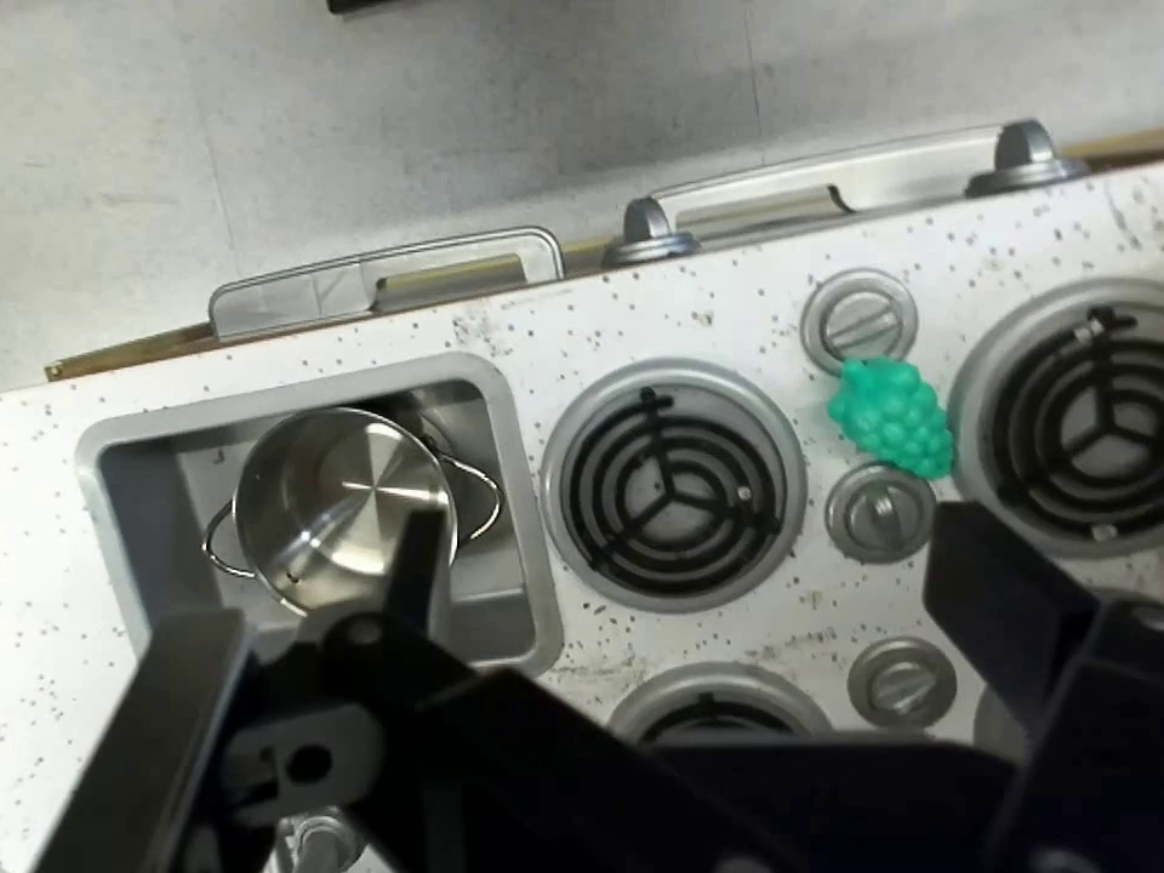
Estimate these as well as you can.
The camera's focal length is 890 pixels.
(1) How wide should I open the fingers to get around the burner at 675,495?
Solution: Around 12.9 centimeters.
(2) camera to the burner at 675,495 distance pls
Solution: Around 45.1 centimeters.
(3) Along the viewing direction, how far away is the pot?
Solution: Around 50.3 centimeters.
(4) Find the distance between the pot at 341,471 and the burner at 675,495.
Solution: Around 18.9 centimeters.
